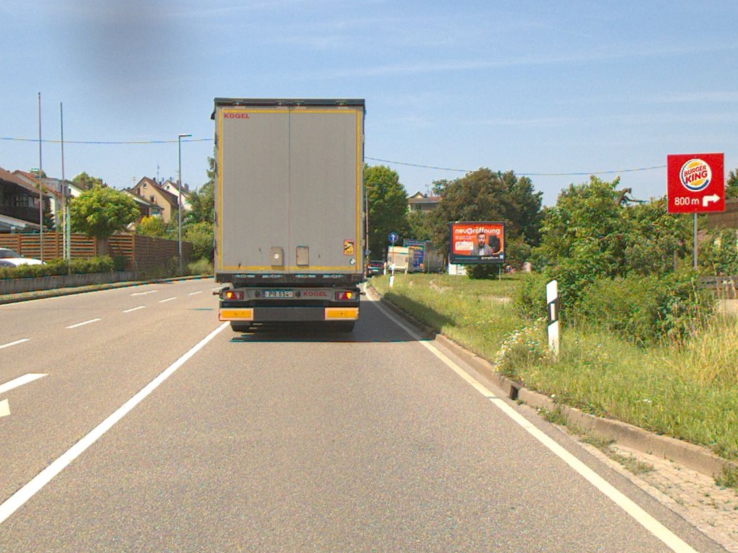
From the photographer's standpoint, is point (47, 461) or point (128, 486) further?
point (47, 461)

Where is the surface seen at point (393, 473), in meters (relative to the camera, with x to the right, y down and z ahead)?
(0.17, 1.33, 7.88)

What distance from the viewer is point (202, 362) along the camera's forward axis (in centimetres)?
1536

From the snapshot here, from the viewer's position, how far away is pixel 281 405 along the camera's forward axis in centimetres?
1116

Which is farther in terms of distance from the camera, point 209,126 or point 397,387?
point 209,126

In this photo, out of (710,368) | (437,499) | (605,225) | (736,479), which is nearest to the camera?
(437,499)

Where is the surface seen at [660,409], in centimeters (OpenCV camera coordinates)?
(242, 106, 932)

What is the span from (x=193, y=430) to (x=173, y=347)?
8.28 metres

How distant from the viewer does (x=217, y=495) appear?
708 cm

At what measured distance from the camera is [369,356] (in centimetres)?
1655

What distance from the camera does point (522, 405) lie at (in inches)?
452

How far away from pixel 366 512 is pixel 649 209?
24195 mm

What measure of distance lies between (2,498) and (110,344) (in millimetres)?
11244

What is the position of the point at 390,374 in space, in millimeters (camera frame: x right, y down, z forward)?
(275, 1179, 13946)

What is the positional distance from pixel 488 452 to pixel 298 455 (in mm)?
1480

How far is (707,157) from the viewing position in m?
20.1

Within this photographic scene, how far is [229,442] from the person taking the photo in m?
8.95

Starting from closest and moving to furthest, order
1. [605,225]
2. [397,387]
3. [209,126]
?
[397,387]
[209,126]
[605,225]

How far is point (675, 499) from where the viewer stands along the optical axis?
7257mm

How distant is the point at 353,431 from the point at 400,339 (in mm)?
9785

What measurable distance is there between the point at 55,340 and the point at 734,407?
41.5 ft

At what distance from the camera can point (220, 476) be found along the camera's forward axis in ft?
25.3

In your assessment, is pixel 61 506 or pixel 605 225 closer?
pixel 61 506
